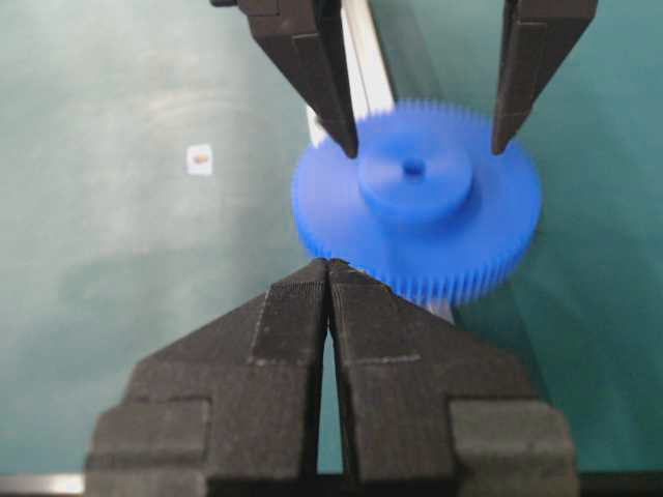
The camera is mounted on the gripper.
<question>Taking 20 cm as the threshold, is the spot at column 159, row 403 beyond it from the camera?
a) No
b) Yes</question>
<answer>a) No</answer>
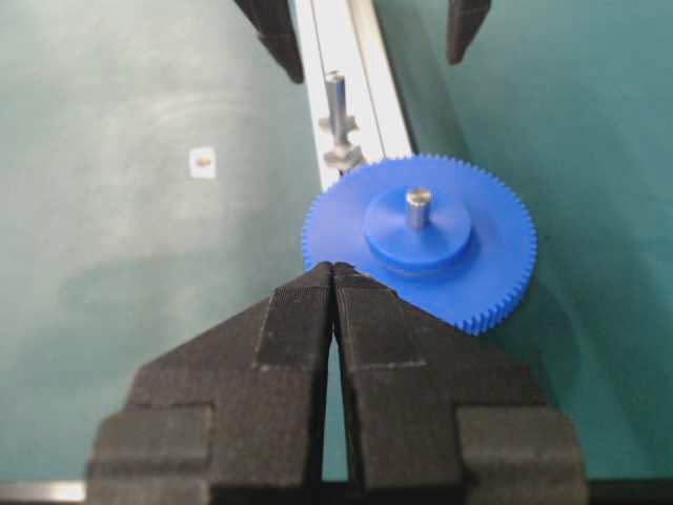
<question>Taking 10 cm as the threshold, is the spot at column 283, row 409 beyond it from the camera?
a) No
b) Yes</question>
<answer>a) No</answer>
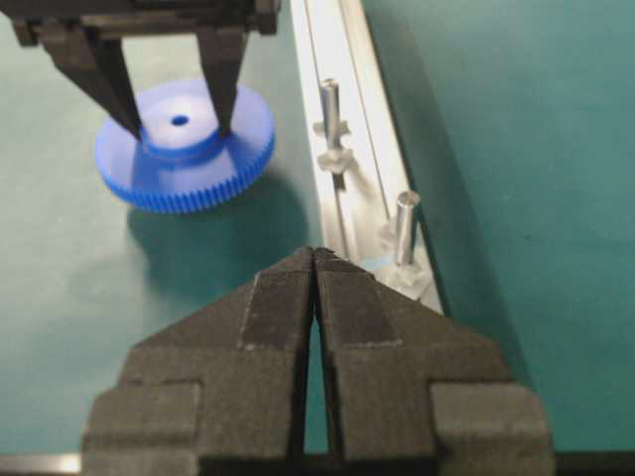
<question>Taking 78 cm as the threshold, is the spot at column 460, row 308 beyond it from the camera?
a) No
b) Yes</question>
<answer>a) No</answer>
